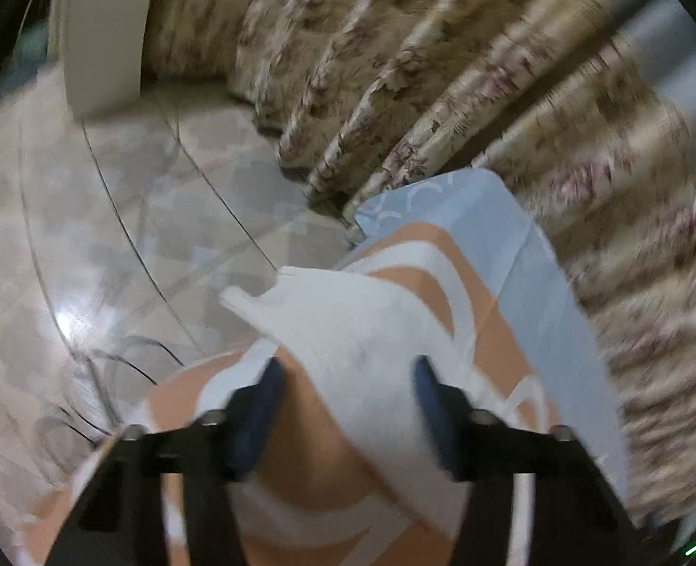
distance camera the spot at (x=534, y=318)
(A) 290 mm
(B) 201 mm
A

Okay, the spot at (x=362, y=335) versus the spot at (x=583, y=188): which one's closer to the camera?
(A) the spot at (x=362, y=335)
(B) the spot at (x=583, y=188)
A

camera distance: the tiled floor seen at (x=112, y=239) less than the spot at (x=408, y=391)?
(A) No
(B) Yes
A

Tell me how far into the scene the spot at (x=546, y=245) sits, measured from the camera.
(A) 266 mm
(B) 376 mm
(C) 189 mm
B

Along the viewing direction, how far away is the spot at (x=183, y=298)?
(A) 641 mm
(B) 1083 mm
A

